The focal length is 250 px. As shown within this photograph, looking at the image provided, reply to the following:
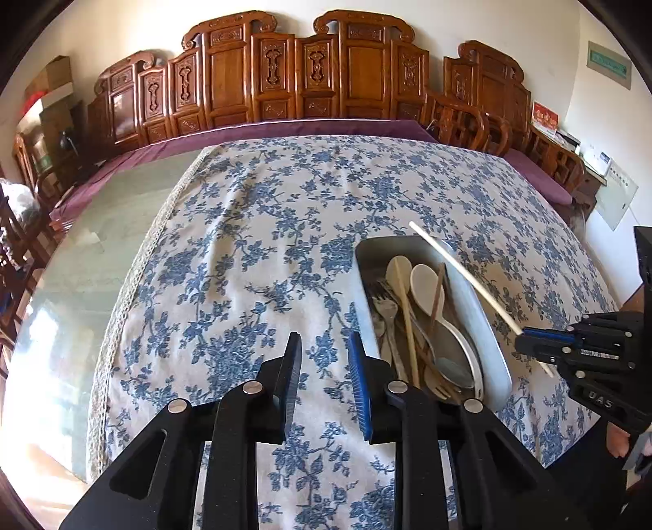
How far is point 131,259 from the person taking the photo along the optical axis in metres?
0.323

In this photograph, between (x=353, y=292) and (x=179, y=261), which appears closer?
(x=353, y=292)

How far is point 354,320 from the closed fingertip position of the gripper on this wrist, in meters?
0.144

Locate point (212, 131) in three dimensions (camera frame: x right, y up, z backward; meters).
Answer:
(-0.572, 0.740, -1.023)

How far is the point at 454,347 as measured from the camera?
9.27 inches

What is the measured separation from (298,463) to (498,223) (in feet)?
1.658

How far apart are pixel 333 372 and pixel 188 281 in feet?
0.718

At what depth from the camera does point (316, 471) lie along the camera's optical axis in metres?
0.172

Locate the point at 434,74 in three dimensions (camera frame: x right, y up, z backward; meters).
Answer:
(0.603, 1.121, -0.948)

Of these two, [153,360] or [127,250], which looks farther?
[127,250]

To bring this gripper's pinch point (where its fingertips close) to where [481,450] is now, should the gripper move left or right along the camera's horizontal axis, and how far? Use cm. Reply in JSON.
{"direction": "right", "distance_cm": 3.9}

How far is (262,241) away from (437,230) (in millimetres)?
271

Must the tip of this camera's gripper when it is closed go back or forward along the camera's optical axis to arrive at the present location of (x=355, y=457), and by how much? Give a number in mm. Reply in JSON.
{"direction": "forward", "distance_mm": 50}

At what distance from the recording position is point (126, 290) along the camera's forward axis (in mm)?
285

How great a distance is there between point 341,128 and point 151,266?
97.4 centimetres

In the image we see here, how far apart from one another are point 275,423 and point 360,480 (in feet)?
0.560

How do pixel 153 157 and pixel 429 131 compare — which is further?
pixel 429 131

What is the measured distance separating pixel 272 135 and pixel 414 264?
2.970 ft

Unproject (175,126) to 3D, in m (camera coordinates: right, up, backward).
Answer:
(-0.831, 0.831, -1.017)

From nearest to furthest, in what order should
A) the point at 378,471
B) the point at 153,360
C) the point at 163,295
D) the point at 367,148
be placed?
1. the point at 378,471
2. the point at 153,360
3. the point at 163,295
4. the point at 367,148

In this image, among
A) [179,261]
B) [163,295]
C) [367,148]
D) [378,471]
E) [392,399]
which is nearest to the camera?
[392,399]

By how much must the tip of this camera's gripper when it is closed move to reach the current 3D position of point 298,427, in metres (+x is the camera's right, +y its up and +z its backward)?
(-0.024, -0.101, -0.067)

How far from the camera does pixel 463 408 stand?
0.060 metres

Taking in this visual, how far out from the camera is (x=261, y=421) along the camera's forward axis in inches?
2.70

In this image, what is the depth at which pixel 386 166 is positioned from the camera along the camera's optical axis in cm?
50.2

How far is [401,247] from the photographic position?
28.7 cm

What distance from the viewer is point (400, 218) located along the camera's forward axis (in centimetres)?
38.6
